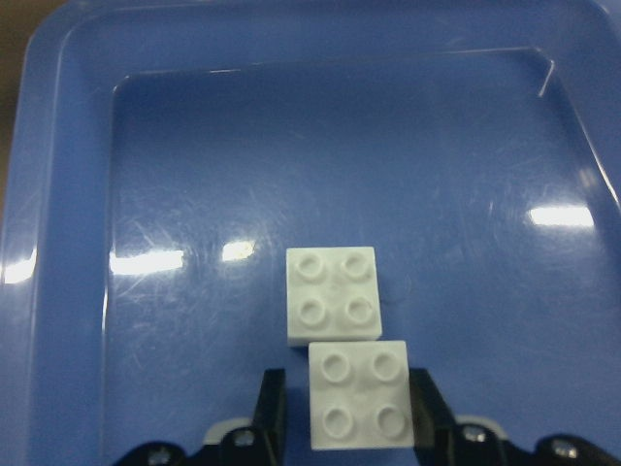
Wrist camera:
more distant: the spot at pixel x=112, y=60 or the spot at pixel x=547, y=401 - the spot at pixel x=112, y=60
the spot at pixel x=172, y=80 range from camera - 21.2 centimetres
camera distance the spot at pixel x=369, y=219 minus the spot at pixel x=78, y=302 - 3.0 centimetres
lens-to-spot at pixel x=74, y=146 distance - 17.6 centimetres
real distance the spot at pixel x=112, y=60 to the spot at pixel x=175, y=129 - 4.2 centimetres
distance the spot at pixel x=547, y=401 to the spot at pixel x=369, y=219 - 9.4 centimetres
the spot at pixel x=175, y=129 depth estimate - 20.1 centimetres
